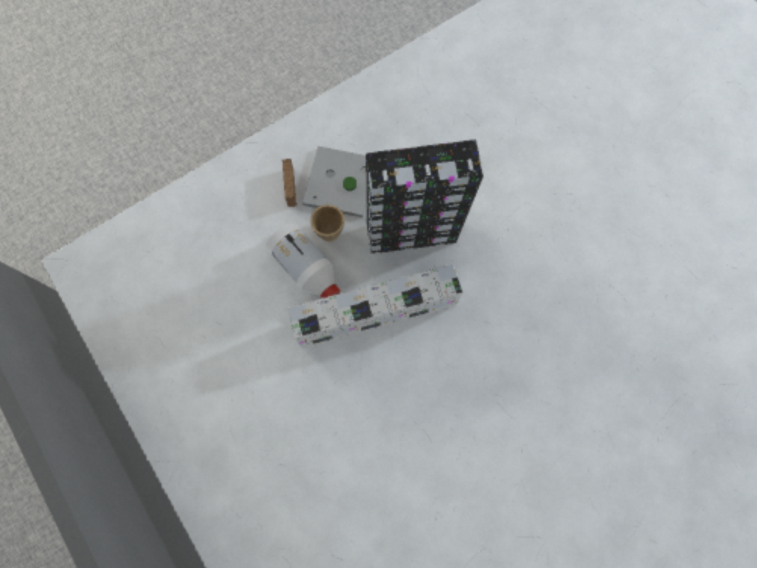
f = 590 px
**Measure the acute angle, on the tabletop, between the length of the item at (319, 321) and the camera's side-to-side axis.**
16°

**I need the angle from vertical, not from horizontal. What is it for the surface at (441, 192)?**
0°

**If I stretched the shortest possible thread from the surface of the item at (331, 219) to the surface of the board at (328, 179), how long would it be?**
14 millimeters

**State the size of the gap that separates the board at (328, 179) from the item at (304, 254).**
47 millimeters

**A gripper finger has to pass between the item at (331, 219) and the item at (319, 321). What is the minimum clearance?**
100 millimeters

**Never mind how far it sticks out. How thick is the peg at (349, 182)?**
23 millimeters

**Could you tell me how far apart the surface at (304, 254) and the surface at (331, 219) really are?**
96 millimeters

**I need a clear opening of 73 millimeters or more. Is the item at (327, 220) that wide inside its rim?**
no

